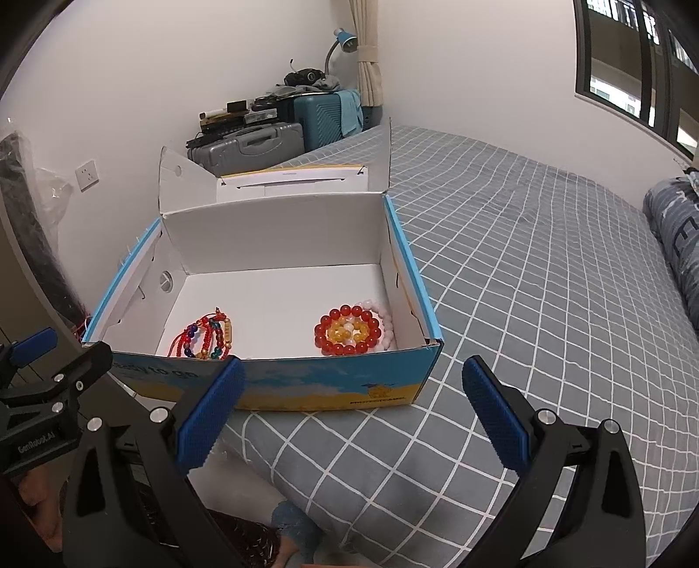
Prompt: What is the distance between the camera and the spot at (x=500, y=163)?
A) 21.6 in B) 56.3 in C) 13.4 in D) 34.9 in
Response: D)

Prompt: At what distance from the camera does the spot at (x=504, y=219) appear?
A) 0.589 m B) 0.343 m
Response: A)

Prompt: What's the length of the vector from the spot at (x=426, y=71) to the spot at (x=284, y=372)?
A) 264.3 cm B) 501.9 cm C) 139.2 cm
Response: C)

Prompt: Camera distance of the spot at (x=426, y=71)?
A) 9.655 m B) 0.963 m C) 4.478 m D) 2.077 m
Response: B)

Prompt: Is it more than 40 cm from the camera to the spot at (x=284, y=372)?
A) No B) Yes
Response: A)

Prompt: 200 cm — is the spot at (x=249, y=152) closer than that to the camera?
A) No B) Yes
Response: B)

